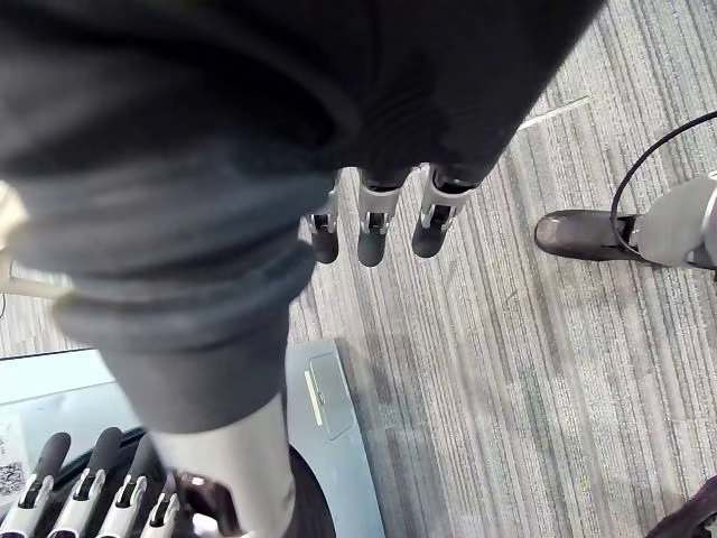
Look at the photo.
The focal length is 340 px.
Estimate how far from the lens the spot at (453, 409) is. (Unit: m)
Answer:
0.620 meters
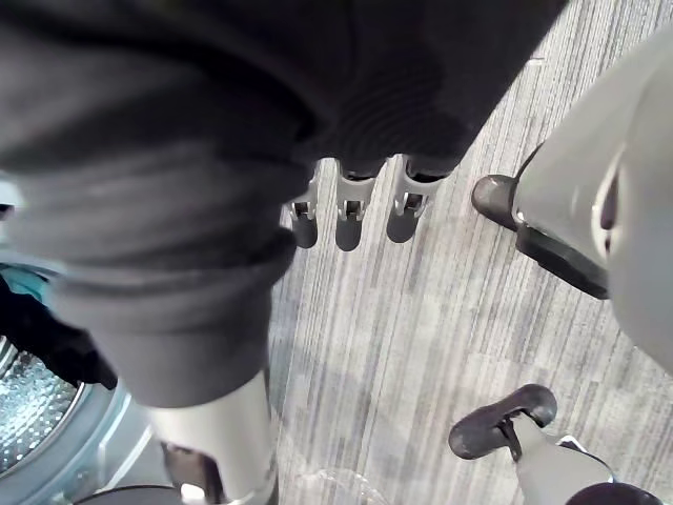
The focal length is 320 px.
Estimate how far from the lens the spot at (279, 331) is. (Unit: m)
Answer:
0.713 meters
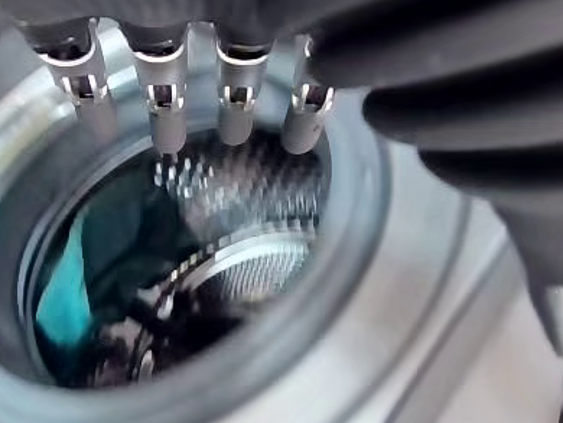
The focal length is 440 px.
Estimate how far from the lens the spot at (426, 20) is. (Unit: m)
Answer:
0.063 meters
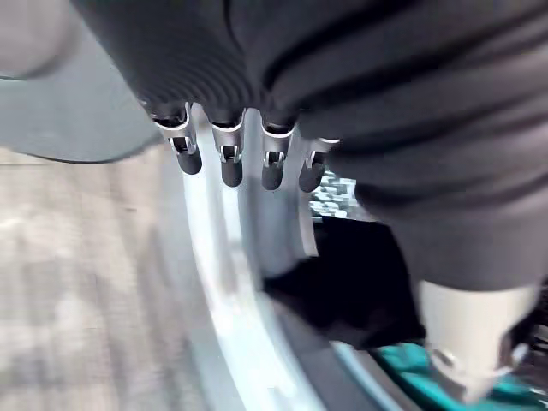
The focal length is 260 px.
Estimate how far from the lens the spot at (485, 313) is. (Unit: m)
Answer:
0.070 meters
